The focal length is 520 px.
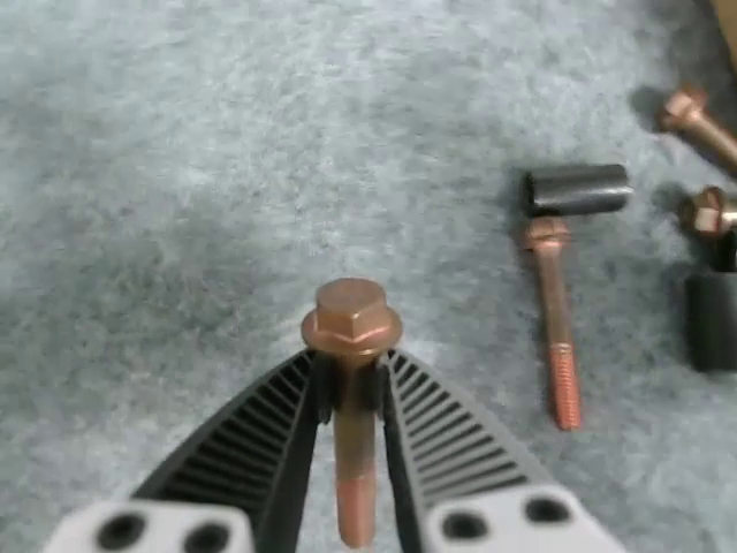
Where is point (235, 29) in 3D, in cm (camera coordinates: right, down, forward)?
(-5.5, -10.2, 21.6)

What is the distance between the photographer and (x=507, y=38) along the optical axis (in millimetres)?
214

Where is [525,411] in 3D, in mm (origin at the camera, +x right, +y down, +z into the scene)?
(55, 48, 183)

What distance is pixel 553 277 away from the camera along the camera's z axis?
18.3cm

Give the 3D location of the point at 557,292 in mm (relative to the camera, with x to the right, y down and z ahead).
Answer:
(66, 6, 182)

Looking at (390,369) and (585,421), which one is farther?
(585,421)

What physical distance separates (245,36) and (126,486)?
17.8 centimetres

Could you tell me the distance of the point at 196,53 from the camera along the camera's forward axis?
213mm

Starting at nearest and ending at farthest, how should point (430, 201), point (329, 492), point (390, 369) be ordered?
point (390, 369)
point (329, 492)
point (430, 201)

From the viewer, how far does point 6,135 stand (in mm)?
206

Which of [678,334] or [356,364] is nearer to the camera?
[356,364]

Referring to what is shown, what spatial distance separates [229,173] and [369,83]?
0.07 meters

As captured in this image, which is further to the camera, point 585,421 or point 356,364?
point 585,421

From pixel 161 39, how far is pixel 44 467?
0.556 feet

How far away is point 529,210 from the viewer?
0.19 meters

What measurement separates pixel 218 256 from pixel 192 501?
0.12 m

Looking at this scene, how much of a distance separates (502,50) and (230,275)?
0.14m

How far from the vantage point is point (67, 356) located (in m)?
0.19

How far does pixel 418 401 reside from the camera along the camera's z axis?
10.4 centimetres

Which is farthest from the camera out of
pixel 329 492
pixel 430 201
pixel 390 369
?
pixel 430 201

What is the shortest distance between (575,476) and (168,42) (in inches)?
8.96

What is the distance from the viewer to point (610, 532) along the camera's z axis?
174mm

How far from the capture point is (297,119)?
20.7 centimetres
